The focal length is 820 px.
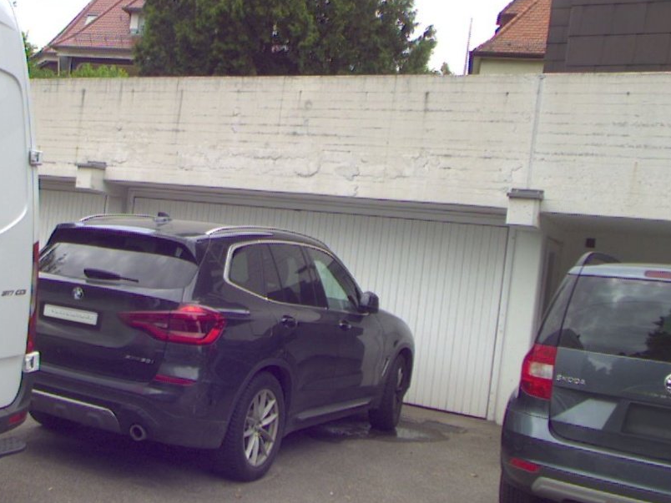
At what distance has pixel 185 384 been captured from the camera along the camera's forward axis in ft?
15.7

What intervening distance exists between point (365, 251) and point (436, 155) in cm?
147

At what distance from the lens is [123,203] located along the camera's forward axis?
1103cm

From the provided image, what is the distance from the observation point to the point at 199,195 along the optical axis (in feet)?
35.0

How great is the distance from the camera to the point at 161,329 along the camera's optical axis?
15.6 ft

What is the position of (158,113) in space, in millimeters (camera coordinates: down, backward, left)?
(-1697, -10290, 2256)

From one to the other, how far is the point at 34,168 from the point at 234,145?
588 centimetres

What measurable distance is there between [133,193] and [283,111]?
271cm

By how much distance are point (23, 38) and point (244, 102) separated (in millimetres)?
5942

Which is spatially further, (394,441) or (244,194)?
(244,194)

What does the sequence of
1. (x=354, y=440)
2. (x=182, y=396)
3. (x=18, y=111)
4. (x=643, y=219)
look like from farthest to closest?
(x=643, y=219), (x=354, y=440), (x=182, y=396), (x=18, y=111)

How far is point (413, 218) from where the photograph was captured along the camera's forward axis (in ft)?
31.8

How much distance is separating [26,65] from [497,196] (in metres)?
5.76

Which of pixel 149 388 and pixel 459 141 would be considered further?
pixel 459 141

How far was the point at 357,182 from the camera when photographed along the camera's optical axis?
365 inches

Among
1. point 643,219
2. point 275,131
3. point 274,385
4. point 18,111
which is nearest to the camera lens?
point 18,111

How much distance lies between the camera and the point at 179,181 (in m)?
10.1

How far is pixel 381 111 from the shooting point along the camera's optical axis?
9.24 metres

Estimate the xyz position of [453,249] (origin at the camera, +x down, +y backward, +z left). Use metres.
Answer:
(-0.01, -9.50, -1.26)

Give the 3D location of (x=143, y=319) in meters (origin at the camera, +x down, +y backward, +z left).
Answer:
(0.39, -4.83, 1.15)

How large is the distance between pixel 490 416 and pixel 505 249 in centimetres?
173

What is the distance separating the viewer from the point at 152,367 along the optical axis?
187 inches
